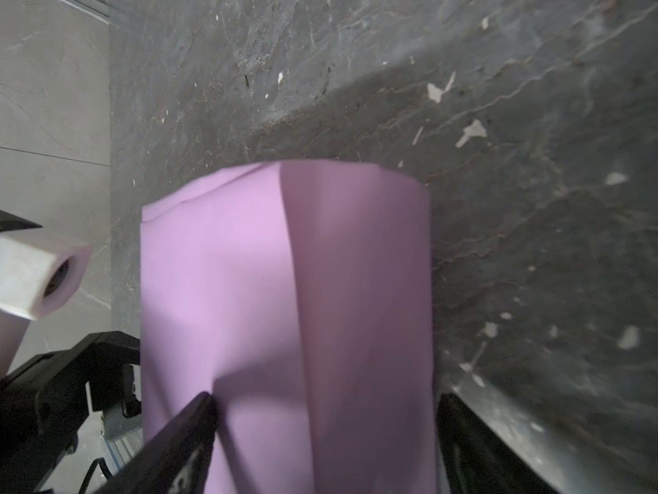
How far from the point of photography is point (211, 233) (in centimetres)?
8.2

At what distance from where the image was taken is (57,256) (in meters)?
0.118

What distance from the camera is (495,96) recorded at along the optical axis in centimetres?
10.4

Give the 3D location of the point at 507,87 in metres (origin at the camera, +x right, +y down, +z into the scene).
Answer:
(0.066, -0.055, 0.102)

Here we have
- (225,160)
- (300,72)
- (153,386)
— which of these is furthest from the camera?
(225,160)

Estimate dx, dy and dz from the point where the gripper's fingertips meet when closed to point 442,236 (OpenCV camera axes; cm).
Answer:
(4.9, -5.5, 2.3)

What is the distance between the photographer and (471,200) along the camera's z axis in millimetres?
110

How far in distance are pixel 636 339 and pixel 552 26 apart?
0.097 m

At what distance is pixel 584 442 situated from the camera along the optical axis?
0.089m

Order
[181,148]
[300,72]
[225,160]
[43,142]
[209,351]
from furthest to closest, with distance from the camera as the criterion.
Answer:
[43,142] → [181,148] → [225,160] → [300,72] → [209,351]

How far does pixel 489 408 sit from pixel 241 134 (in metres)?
0.222

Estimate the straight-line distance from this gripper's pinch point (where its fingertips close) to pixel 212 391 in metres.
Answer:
0.038

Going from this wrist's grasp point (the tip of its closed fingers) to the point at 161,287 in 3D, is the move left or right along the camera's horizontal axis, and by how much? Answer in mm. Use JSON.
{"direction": "left", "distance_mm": 67}

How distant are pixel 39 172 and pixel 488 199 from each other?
0.698 meters

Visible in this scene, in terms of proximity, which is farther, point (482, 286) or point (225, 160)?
point (225, 160)

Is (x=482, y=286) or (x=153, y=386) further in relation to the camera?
(x=153, y=386)

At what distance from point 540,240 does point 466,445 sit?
0.068 meters

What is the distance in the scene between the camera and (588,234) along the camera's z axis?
8.8cm

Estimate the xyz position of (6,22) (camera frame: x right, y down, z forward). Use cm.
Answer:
(-53.1, -34.8, 45.7)

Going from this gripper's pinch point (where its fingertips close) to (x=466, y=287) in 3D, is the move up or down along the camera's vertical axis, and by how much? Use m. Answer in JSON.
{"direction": "up", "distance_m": 0.035}

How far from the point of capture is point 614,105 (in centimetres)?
8.4

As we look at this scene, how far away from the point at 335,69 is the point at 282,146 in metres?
0.055

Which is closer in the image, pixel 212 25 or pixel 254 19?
pixel 254 19

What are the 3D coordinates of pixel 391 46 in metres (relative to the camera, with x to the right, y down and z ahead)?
(0.030, -0.090, 0.132)

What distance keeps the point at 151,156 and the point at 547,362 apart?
424mm

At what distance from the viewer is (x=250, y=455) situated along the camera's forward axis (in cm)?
8.0

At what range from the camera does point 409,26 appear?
0.413 feet
